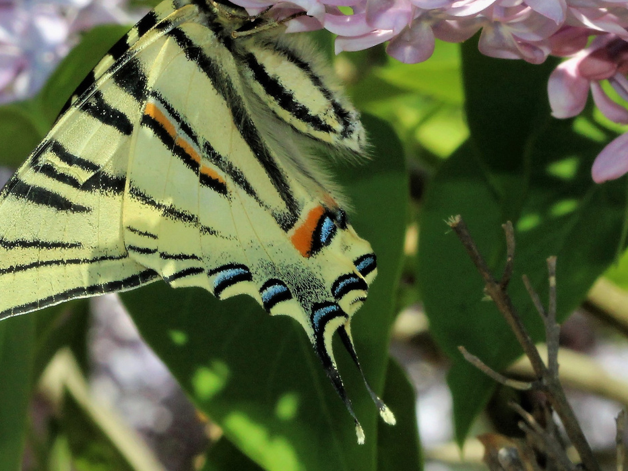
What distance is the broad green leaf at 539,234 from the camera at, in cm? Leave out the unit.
17.3
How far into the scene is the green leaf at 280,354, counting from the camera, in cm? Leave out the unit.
17.3
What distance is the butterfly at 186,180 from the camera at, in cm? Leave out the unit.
16.5
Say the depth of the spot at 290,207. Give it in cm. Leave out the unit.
16.9
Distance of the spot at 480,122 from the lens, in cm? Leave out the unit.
17.2
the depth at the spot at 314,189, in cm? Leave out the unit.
16.8
